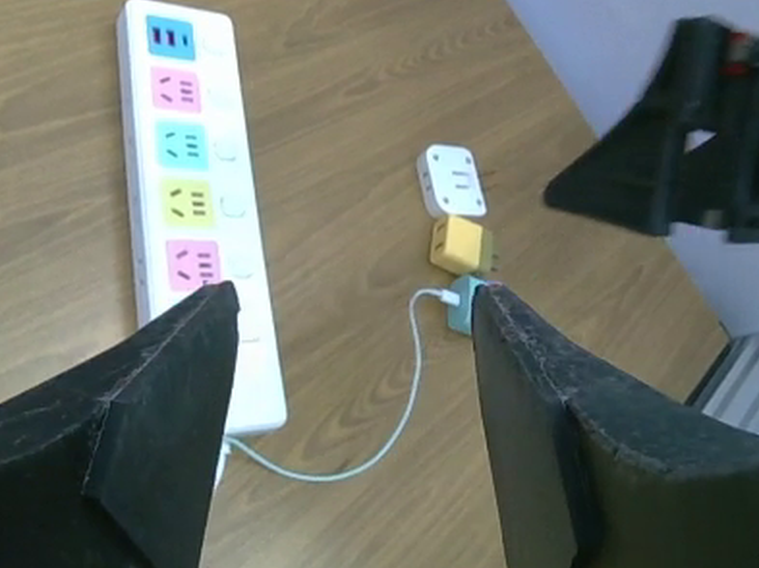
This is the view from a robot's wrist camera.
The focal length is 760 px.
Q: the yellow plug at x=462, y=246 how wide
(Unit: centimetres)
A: Looks like 5.1 cm.
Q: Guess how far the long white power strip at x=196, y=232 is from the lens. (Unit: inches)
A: Estimated at 18.6 in.
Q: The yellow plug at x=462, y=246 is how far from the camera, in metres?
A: Estimated at 0.599 m.
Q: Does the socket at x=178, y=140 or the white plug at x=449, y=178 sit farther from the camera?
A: Looks like the white plug.
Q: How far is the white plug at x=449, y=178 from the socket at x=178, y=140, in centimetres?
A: Somewhere around 23.9 cm.
